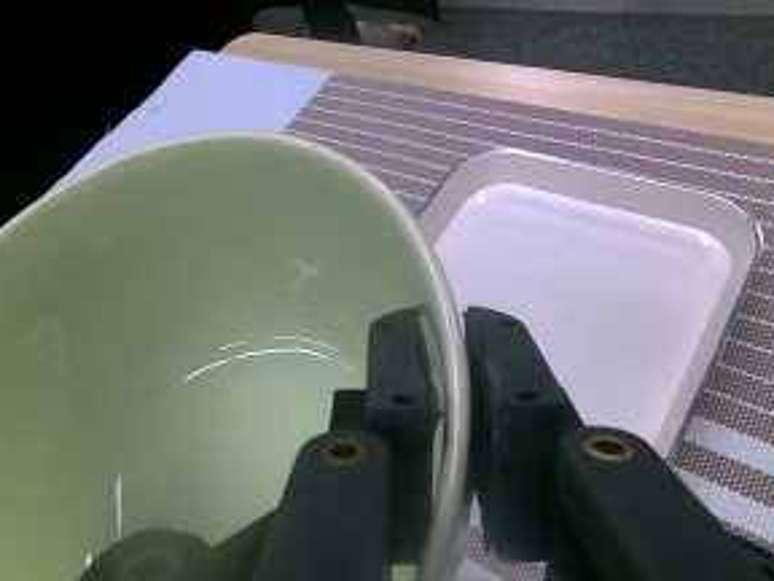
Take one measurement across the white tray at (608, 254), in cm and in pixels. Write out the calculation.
Real size ≈ 15.3 cm
Opposite edges: (423, 214), (720, 338)
Size in the image = √((720 − 423)² + (338 − 214)²) = 322 px
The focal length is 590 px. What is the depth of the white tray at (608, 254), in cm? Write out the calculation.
Distance = focal length × real size ÷ size in the image = 590 × 15.3 ÷ 322 = 28.0 cm
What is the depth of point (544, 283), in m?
0.279
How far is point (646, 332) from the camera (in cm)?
25.0
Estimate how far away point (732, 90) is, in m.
1.204
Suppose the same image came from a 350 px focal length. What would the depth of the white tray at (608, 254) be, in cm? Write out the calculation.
Distance = focal length × real size ÷ size in the image = 350 × 15.3 ÷ 322 = 16.6 cm
